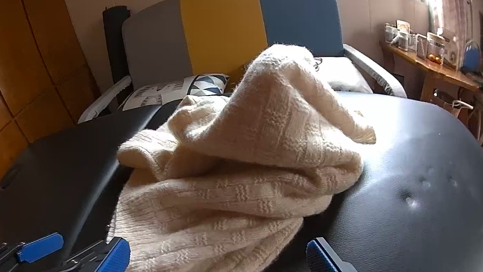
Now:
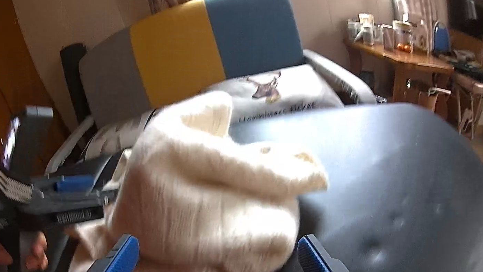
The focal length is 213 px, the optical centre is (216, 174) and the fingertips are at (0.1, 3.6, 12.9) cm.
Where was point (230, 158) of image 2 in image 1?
[326, 89]
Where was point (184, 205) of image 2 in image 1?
[301, 110]
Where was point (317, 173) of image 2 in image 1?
[370, 127]
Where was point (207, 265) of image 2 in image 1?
[299, 173]
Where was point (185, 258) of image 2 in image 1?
[292, 157]
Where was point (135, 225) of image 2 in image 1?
[255, 121]
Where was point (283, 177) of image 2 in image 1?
[352, 119]
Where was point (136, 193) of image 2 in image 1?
[264, 96]
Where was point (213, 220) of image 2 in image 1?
[315, 130]
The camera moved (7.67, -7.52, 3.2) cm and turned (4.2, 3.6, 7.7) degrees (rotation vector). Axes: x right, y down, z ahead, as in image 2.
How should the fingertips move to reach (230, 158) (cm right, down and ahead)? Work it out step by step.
In image 1: (326, 89)
Lens distortion: too large to triangulate
Estimated depth ≈ 16.2 cm
Right of the camera = (x − centre x) × depth ÷ focal length = (230 − 216) × 16.2 ÷ 213 = 1.1 cm
Down from the camera = (y − centre y) × depth ÷ focal length = (158 − 174) × 16.2 ÷ 213 = -1.2 cm
From the fingertips = (right, down, depth) − fingertips = (1.1, -1.2, 16.2) − (0.1, 3.6, 12.9) = (1.0, -4.8, 3.3) cm
Between the fingers? no
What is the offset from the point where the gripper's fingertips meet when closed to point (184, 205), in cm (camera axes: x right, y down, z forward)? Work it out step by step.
In image 1: (301, 110)
Lens distortion: large, but it mostly cancels out here
Corrected for the turn = (301, 110) rotated by (-4.2, -3.6, -7.7) degrees = (276, 118)
Parallax in x = 276 − 184 = 92 px
Pixels from centre = 276 − 216 = 60 px
Depth = (focal length × move right − pixels from centre × move ahead) ÷ parallax = (213 × 7.67 − 60 × 3.2) ÷ 92 = (1633.71 − 192) ÷ 92 = 1441.71 ÷ 92 = 15.7 cm
Right of the camera = (x − centre x) × depth ÷ focal length = (184 − 216) × 15.7 ÷ 213 = -2.4 cm
Down from the camera = (y − centre y) × depth ÷ focal length = (205 − 174) × 15.7 ÷ 213 = 2.3 cm
From the fingertips = (right, down, depth) − fingertips = (-2.4, 2.3, 15.7) − (0.1, 3.6, 12.9) = (-2.5, -1.3, 2.8) cm
Between the fingers? no
